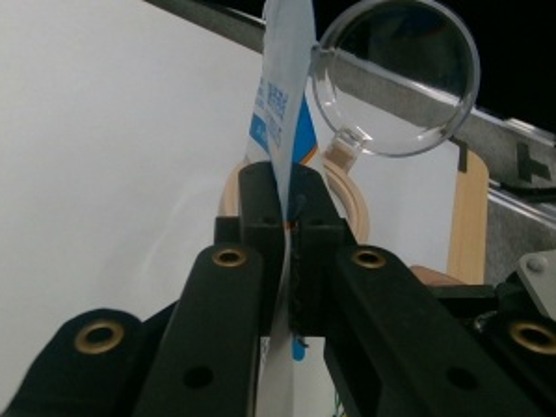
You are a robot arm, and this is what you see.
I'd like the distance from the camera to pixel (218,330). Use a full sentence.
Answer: Looking through the camera, pixel (218,330) is about 6.0 cm away.
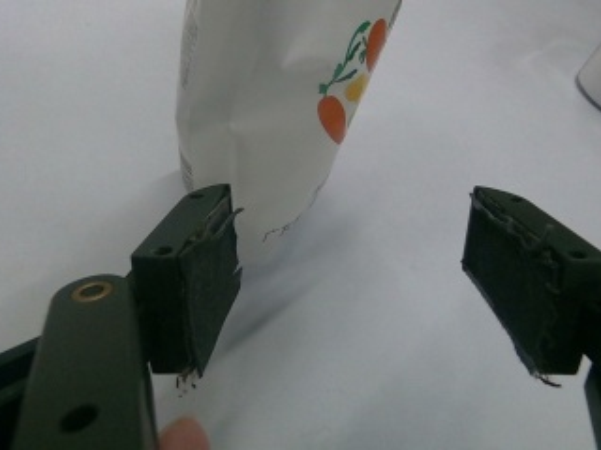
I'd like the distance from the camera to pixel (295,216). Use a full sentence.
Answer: Looking through the camera, pixel (295,216) is about 11.8 cm away.
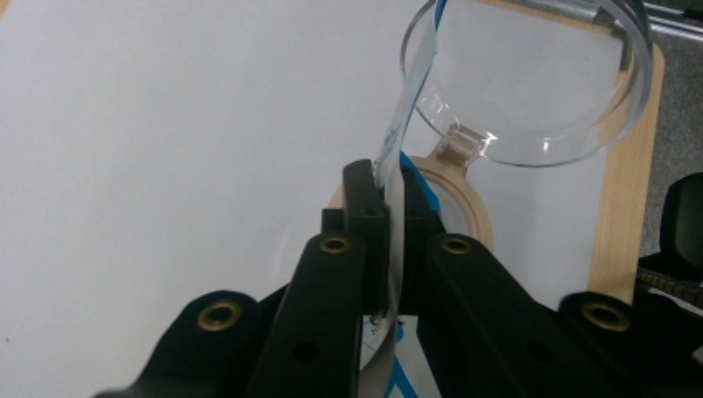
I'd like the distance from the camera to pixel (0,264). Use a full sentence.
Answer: Looking through the camera, pixel (0,264) is about 25.3 cm away.
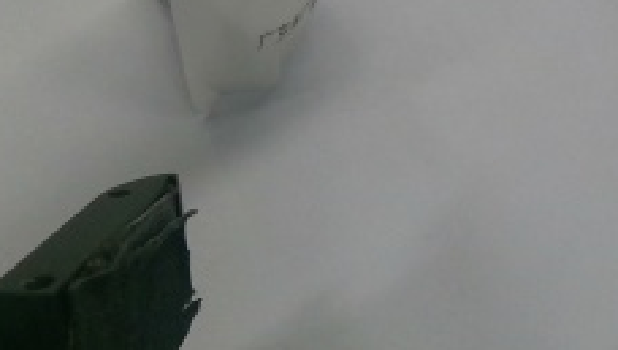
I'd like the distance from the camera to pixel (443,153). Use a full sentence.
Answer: Looking through the camera, pixel (443,153) is about 17.4 cm away.
